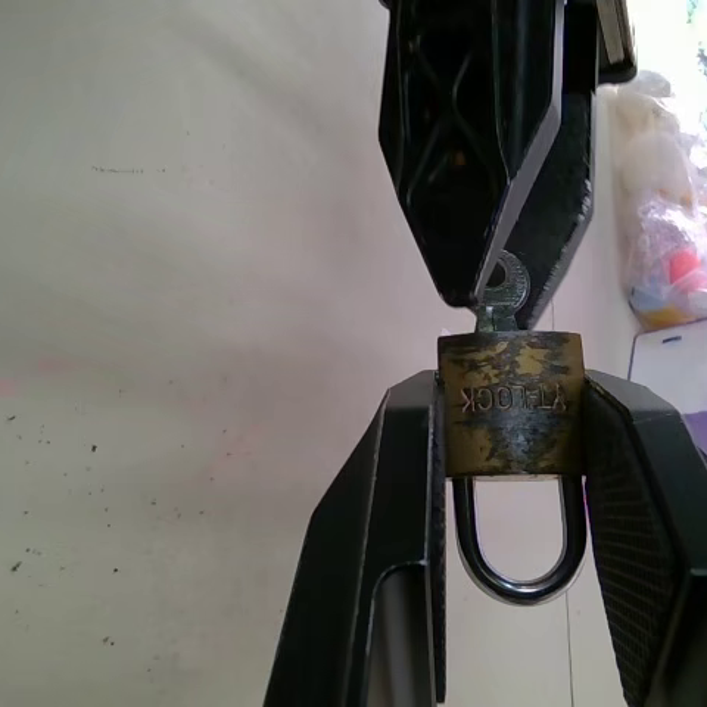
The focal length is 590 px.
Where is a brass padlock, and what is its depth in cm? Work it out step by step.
Location: (511, 383)
Endpoints: (511, 331), (513, 476)
Span in pixels = sqrt((513 - 511)^2 + (476 - 331)^2) = 145 px
Actual span: about 2.3 cm
Distance from the camera = focal length * actual span / span in pixels = 590 * 2.3 / 145 = 9.4 cm
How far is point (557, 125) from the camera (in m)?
0.091
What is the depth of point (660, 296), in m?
0.400
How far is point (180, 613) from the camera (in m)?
0.136
